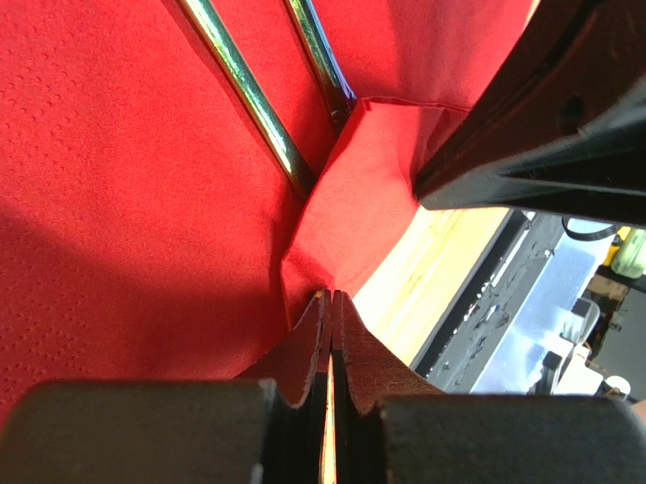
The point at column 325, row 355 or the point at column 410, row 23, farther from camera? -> the point at column 410, row 23
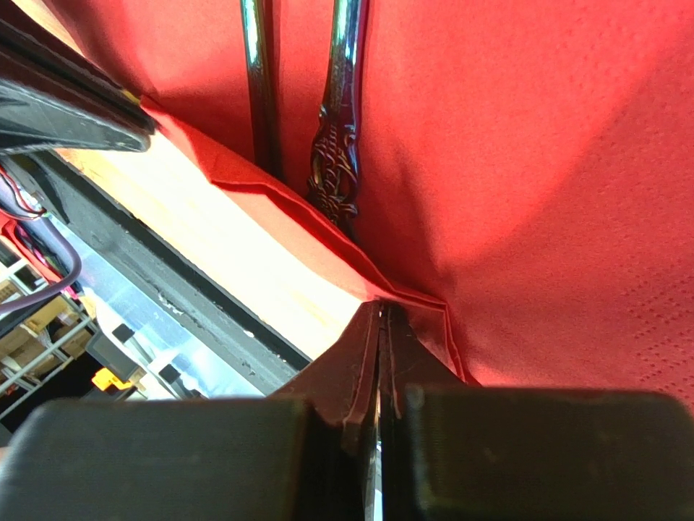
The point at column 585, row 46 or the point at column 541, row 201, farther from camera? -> the point at column 541, row 201
